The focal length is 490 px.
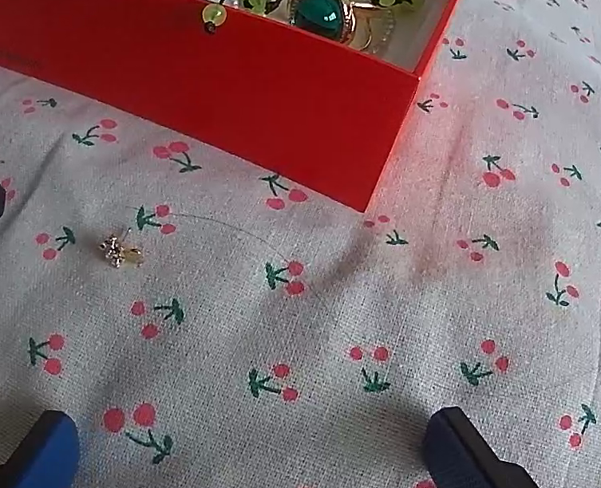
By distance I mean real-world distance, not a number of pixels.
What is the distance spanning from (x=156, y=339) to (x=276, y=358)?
0.03 meters

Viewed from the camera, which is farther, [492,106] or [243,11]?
[492,106]

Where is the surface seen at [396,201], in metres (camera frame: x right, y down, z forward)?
(0.030, -0.014, 0.153)

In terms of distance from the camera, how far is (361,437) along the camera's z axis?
4.27 inches

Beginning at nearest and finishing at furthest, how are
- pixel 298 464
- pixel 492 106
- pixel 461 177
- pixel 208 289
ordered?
pixel 298 464
pixel 208 289
pixel 461 177
pixel 492 106

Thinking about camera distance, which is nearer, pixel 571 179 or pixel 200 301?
pixel 200 301

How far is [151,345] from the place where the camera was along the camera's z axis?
11.5cm

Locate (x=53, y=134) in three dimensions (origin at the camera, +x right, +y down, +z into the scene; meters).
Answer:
(-0.081, -0.038, 0.146)

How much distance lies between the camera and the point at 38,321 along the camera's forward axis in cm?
11.5

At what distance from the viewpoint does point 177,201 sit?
0.453 feet

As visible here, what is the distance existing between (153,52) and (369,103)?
0.06m

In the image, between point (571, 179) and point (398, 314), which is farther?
point (571, 179)

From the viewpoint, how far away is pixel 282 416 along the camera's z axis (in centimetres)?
10.9

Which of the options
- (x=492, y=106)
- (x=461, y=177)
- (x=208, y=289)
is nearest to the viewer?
(x=208, y=289)

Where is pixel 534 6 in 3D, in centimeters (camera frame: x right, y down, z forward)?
(13.4, -13.5, 23.3)

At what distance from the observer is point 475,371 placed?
0.12 metres

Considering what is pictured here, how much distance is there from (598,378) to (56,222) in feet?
0.54

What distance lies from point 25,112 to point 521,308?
0.571ft

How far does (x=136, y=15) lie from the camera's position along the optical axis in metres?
0.12

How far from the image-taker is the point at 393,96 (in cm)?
11.0

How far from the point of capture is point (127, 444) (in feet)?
0.33

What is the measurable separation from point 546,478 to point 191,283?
0.11 metres

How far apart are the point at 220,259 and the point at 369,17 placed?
8.3 cm
